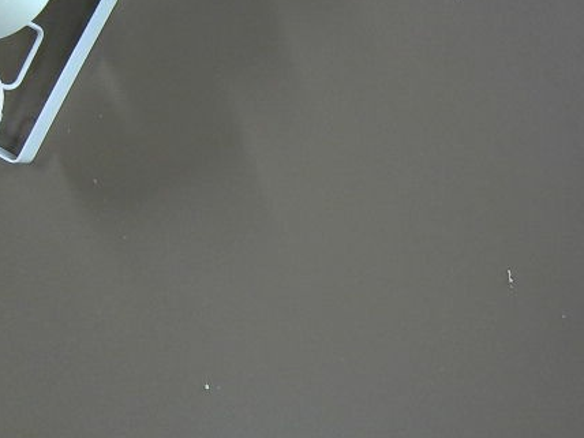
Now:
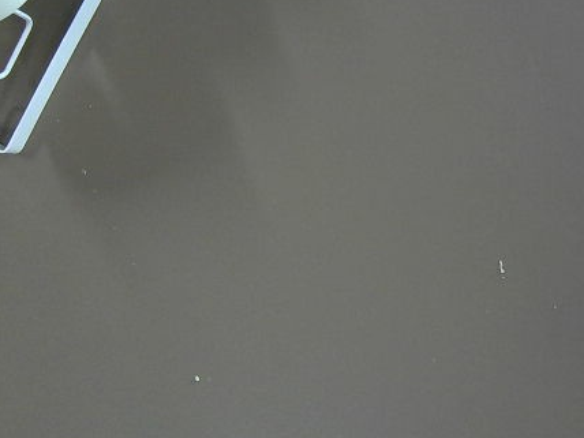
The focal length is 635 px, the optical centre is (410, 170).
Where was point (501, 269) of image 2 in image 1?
[509, 278]
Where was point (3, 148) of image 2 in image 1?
[14, 157]
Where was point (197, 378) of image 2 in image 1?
[207, 386]
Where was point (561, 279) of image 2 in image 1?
[569, 288]
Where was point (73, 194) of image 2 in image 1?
[83, 203]
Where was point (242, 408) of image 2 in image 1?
[251, 417]
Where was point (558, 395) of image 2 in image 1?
[567, 404]
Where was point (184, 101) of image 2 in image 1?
[194, 111]
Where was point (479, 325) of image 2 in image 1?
[488, 334]
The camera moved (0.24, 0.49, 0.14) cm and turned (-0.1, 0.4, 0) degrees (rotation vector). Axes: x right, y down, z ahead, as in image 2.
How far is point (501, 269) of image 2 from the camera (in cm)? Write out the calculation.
Match in image 1: (509, 278)
Lens distortion: small
With the camera's turn undone = (509, 278) rotated by (0.1, -0.4, 0) degrees = (504, 277)
Parallax in y = 277 - 269 = 8 px, too small to triangulate
Depth by eye: about 39.4 cm
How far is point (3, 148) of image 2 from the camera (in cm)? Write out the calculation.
Match in image 1: (14, 157)
Lens distortion: small
With the camera's turn undone = (14, 157) rotated by (0.1, -0.4, 0) degrees = (8, 156)
Parallax in y = 156 - 148 = 8 px, too small to triangulate
Depth by eye: about 40.4 cm
